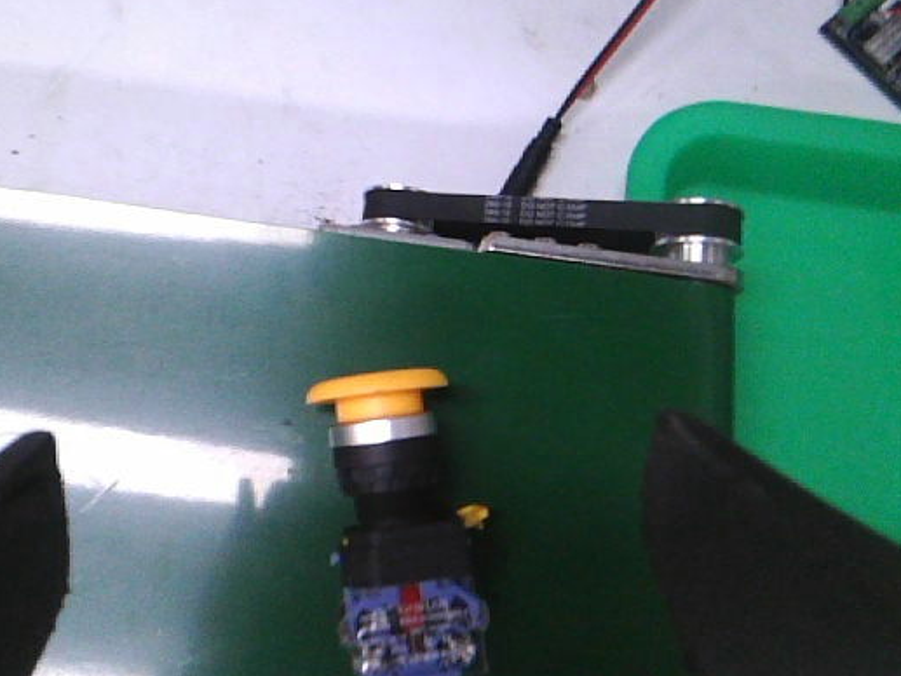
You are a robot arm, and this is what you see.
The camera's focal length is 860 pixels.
Q1. left or right to line up w/ the green tray at <819, 182>?
A1. right

Q2. Give the depth of the green tray at <819, 182> relative to the camera. (in millimetres) Leave out the unit.
A2. 324

